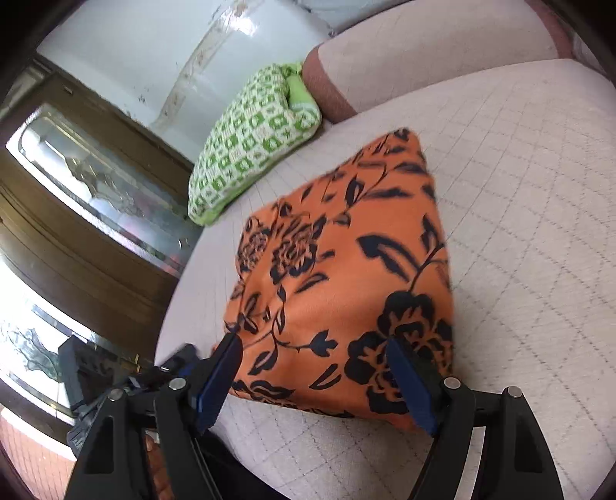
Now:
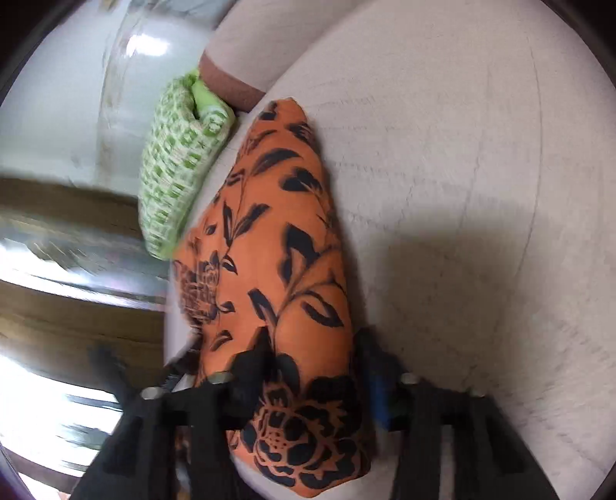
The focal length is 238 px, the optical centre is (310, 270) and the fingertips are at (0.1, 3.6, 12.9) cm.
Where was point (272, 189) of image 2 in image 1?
[413, 185]
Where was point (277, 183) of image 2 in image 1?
[417, 184]
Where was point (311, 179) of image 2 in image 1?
[432, 195]
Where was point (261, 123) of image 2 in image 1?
[395, 138]
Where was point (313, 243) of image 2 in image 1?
[438, 235]
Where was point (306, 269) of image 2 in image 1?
[437, 248]
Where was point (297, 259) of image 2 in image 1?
[432, 239]
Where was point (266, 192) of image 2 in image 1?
[408, 185]
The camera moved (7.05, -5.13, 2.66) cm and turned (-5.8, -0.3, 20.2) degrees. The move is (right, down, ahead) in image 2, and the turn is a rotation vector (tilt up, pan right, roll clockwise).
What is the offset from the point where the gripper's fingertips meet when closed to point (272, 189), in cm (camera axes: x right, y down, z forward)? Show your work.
In image 1: (413, 185)
Lens distortion: too large to triangulate
Depth ≈ 13.2 cm
Right of the camera ≈ -2.2 cm
Down from the camera ≈ -4.7 cm
From the fingertips = (right, down, depth) − fingertips = (-2.2, -4.7, 13.2) − (0.1, 3.6, 12.9) = (-2.3, -8.3, 0.3) cm
Between the fingers? no
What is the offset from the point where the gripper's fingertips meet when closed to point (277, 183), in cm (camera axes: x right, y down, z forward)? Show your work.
In image 1: (417, 184)
Lens distortion: too large to triangulate
Depth ≈ 13.2 cm
Right of the camera ≈ -1.9 cm
Down from the camera ≈ -5.1 cm
From the fingertips = (right, down, depth) − fingertips = (-1.9, -5.1, 13.2) − (0.1, 3.6, 12.9) = (-2.0, -8.7, 0.3) cm
Between the fingers? no
